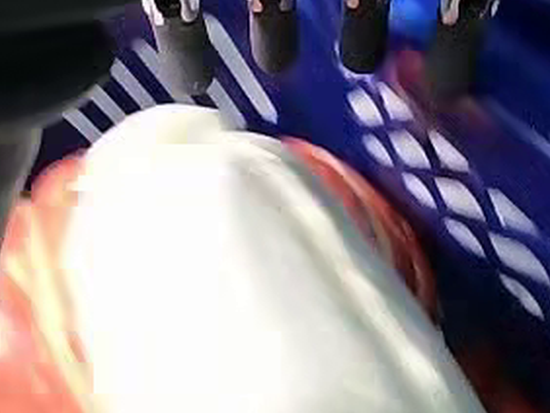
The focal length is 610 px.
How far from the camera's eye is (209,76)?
166 mm

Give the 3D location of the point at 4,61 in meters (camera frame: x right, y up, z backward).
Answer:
(-0.025, 0.013, -0.059)

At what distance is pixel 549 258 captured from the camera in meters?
0.19

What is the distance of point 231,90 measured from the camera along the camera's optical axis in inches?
11.69

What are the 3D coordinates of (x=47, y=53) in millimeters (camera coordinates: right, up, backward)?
(-22, 15, -63)

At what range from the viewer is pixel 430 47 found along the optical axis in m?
0.17

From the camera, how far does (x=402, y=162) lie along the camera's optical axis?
9.59 inches

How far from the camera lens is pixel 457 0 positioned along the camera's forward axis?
0.489ft

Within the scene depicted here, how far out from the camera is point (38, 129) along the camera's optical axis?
0.225 ft

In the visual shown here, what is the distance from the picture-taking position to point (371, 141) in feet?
0.84

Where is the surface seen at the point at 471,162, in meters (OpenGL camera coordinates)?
(0.067, 0.015, -0.207)

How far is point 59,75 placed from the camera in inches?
2.54
